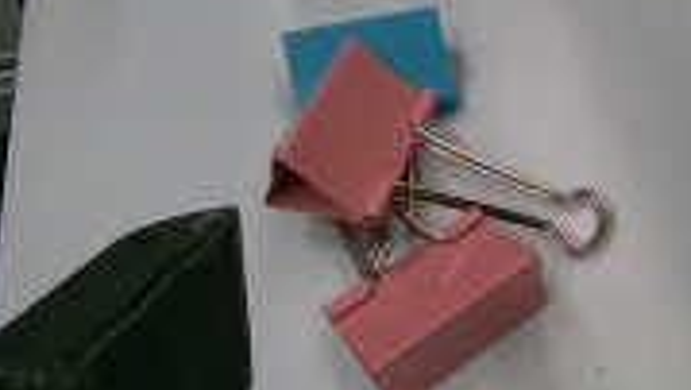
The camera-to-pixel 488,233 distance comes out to 18.6 centimetres.
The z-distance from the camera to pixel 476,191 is 20.9 centimetres.
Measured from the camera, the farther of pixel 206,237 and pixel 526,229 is pixel 526,229.
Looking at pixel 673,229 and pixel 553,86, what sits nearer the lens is pixel 673,229.
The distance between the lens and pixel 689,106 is 20.9 centimetres.
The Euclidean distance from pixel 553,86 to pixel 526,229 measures 4.7 centimetres.
